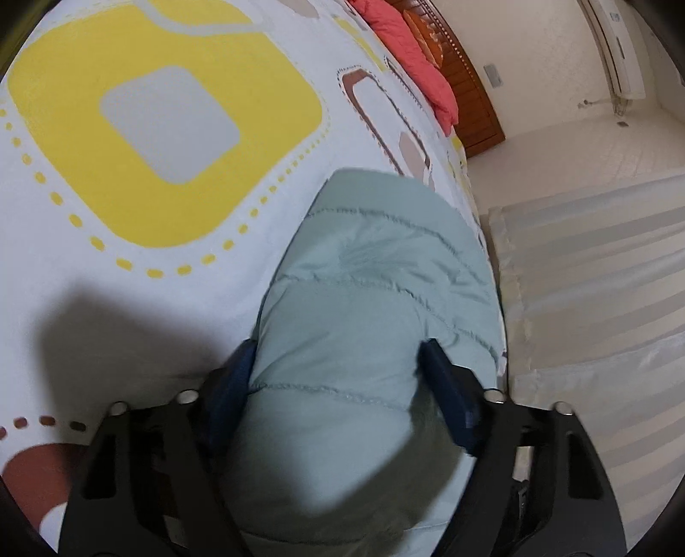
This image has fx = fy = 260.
How do the patterned bedsheet @ (171, 142) and the red pillow @ (410, 56) compare, which is closer to the camera? Answer: patterned bedsheet
How do pixel (535, 159) and the pale green quilted puffer jacket @ (377, 300) compare, which is closer to the camera? Answer: pale green quilted puffer jacket @ (377, 300)
How do pixel (319, 306) and pixel (161, 330) compare, which is closer to the camera? Answer: pixel (161, 330)
How do pixel (236, 187) and pixel (279, 412) compare, which is closer to the camera? Answer: pixel (279, 412)
How do pixel (187, 357) and pixel (309, 253) compare, which is closer to the camera? Answer: pixel (187, 357)
Estimate how far the red pillow @ (410, 56) lies from pixel (535, 159) in the physical scene. In inches, please. Answer: 36.0
